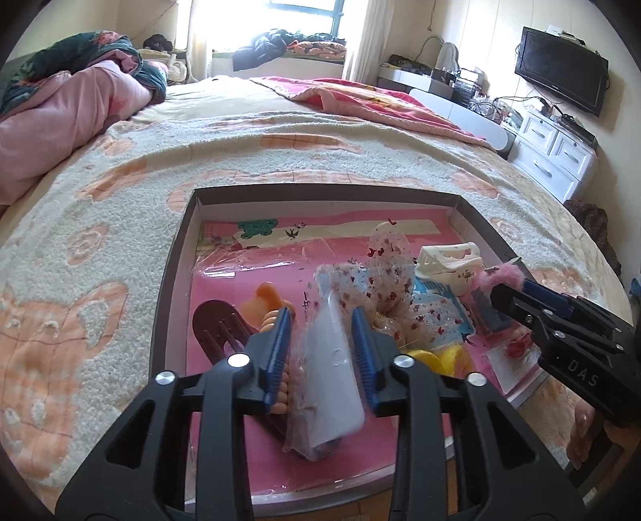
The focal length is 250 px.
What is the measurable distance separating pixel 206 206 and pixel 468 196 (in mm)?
391

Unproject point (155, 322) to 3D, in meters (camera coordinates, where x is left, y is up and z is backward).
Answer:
(0.083, -0.034, -0.102)

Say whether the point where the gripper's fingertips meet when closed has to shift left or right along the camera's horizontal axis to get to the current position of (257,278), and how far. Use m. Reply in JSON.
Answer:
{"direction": "left", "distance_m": 0.046}

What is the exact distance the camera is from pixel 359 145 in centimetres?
42.7

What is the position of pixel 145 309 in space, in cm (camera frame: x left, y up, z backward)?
(12.7, -4.0, -14.5)

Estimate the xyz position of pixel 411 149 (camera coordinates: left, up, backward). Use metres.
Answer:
(-0.196, 0.226, -0.468)

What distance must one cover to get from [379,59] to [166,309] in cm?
304.3

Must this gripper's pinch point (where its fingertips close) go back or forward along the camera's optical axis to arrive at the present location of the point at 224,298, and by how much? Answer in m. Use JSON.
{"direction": "forward", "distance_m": 0.031}

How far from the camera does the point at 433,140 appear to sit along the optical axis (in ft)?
1.942

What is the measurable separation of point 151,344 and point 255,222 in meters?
0.153

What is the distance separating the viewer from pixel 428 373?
0.069m

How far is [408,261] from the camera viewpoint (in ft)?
0.498

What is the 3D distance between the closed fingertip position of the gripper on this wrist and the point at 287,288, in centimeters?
5.3

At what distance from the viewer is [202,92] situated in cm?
78.4

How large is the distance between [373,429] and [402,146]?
1.656ft

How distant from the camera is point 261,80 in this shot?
1.073m

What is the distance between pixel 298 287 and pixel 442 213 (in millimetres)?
209

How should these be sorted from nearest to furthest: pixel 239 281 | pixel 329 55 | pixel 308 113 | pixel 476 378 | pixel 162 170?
pixel 476 378 < pixel 239 281 < pixel 162 170 < pixel 308 113 < pixel 329 55

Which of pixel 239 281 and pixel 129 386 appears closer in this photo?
pixel 129 386

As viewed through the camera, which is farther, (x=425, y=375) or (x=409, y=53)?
(x=409, y=53)

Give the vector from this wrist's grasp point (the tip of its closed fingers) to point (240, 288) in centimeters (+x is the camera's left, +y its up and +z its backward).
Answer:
(5.7, 1.1, -4.0)

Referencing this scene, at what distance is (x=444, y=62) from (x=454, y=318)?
2.946 meters

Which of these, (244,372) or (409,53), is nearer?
(244,372)

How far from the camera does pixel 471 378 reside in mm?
63

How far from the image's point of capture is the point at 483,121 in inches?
49.77

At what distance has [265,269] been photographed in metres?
0.187

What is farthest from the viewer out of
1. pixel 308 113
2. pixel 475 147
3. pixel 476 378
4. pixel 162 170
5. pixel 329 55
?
pixel 329 55
